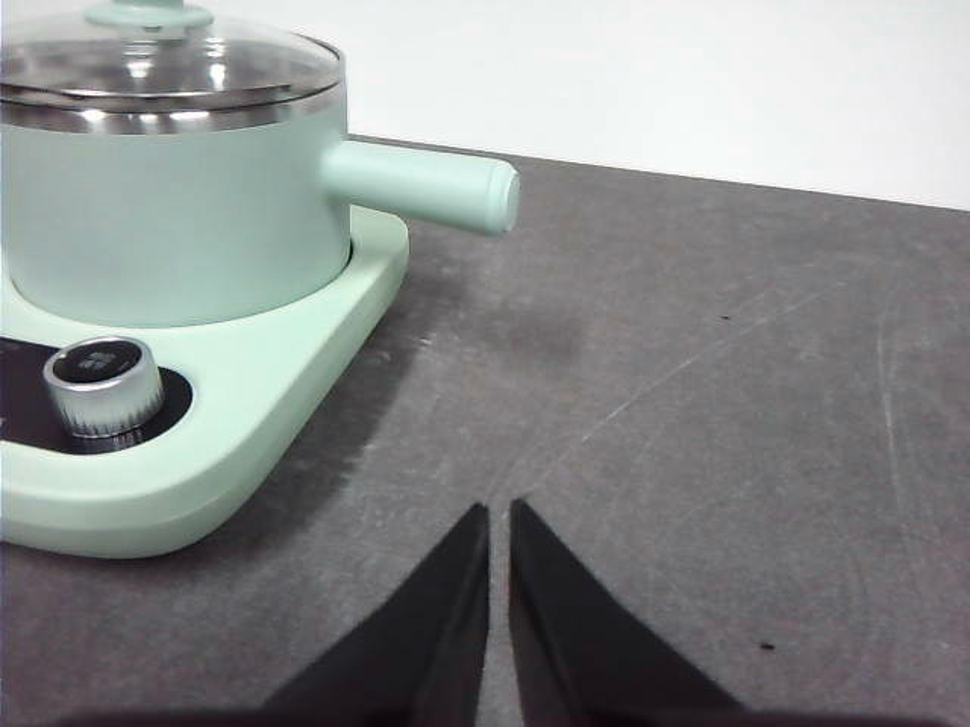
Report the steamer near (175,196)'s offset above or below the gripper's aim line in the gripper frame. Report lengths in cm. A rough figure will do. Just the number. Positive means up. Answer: 4
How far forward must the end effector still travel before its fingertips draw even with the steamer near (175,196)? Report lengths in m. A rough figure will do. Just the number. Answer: 0.16
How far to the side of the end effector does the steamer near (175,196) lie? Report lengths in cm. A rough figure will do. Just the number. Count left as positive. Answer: 12
